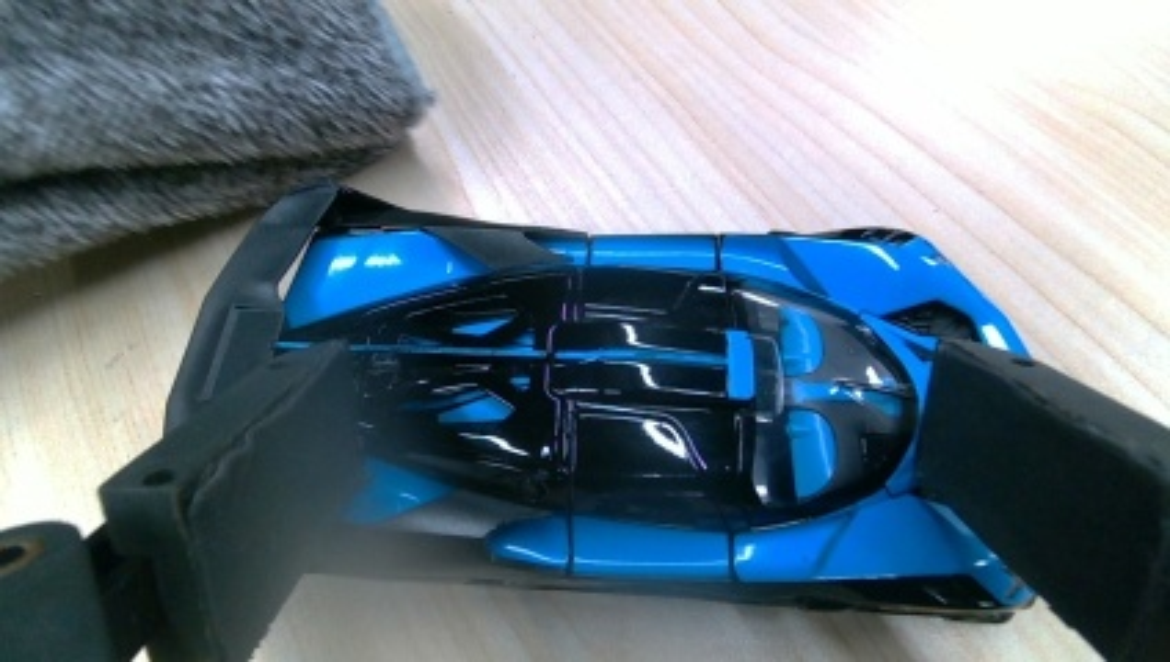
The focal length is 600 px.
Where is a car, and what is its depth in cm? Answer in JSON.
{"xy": [644, 393], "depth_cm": 9.1}
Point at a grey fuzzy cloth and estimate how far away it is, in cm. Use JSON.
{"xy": [183, 103], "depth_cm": 12.1}
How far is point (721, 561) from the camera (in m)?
0.090
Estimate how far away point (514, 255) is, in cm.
11.1
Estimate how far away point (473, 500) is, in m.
0.093
